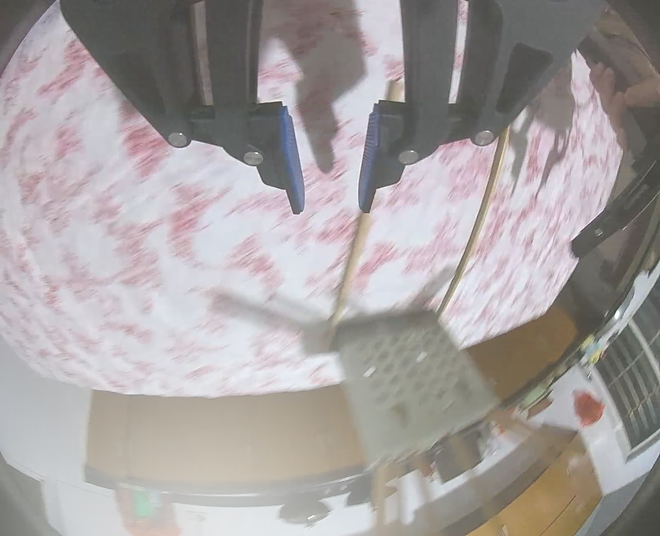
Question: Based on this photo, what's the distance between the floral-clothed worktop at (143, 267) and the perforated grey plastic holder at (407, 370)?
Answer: Around 9.7 in

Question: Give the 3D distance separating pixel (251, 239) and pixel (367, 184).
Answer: Around 4.2 in

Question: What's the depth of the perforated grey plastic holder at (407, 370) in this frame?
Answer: Around 8.6 in

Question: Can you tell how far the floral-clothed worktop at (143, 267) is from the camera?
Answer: Around 6.2 in

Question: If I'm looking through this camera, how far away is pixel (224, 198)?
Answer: Around 5.8 in

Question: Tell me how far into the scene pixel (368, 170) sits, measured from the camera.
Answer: Around 3.4 in

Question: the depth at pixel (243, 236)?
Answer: Around 6.6 in

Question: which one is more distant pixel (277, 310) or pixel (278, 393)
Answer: Pixel (278, 393)

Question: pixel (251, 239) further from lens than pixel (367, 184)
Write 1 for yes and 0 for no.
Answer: 1

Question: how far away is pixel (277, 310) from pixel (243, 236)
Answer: Around 3.3 in

